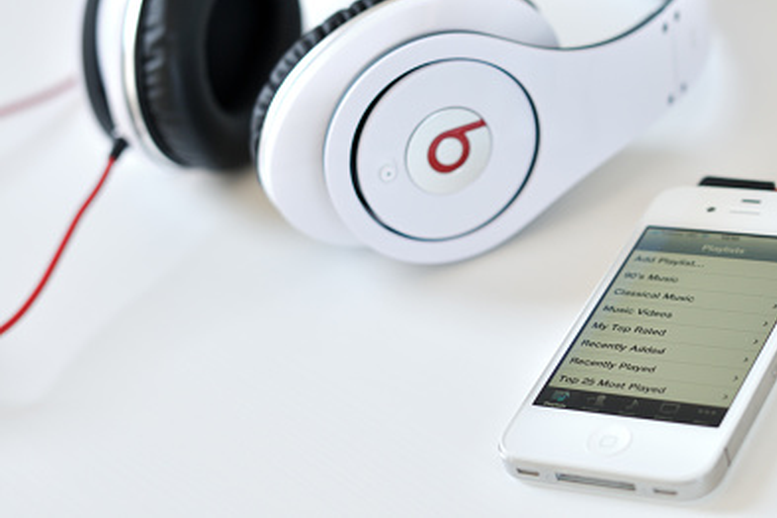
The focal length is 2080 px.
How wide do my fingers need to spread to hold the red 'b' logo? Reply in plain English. Side to side, the width of the red 'b' logo is about 0.023 meters.
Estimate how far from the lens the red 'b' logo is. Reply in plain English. In this image, the depth of the red 'b' logo is roughly 0.620 meters.
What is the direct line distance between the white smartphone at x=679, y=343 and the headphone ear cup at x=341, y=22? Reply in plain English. The actual distance between the white smartphone at x=679, y=343 and the headphone ear cup at x=341, y=22 is close to 0.135 meters.
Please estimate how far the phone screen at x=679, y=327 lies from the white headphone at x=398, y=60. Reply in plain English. The direct distance between the phone screen at x=679, y=327 and the white headphone at x=398, y=60 works out to 0.113 meters.
